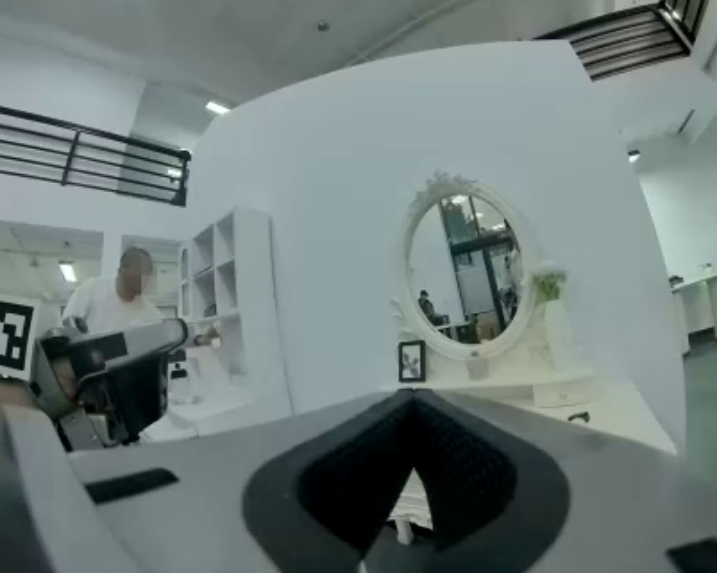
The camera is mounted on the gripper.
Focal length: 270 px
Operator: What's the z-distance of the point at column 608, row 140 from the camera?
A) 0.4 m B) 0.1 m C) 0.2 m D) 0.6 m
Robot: D)
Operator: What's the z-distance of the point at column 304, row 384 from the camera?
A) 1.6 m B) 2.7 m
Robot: A)
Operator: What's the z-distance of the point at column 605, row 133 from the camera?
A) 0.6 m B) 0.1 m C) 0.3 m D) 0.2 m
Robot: A)
